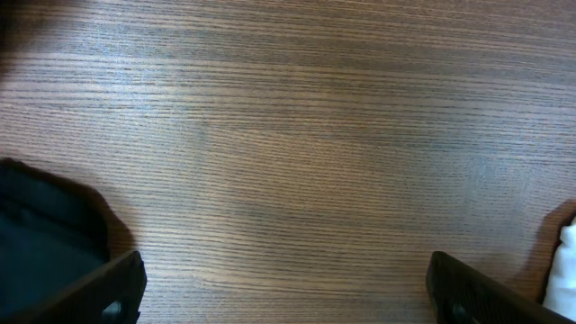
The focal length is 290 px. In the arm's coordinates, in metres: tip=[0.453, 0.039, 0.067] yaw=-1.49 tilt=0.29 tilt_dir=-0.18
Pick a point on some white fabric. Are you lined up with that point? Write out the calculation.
White fabric: at (561, 289)
Where the gripper would land: (278, 197)
Offset right in the picture ≈ 0.190 m
Offset up in the picture ≈ -0.066 m
Picture right, in the arm's axes = (cos(yaw), sin(yaw)) = (cos(-1.49), sin(-1.49)) = (0.081, -0.997)
Picture up, in the arm's axes = (-sin(yaw), cos(yaw)) = (0.997, 0.081)
Move = offset right * picture right + offset up * picture up = 0.190 * (0.081, -0.997) + (-0.066) * (0.997, 0.081) = (-0.050, -0.195) m
Target = tip + move = (0.453, 0.039) + (-0.050, -0.195) = (0.403, -0.156) m
Length of the move = sqrt((-0.050)^2 + (-0.195)^2) = 0.201 m
Lined up (within 0.02 m)? 0.201 >= 0.02, so no
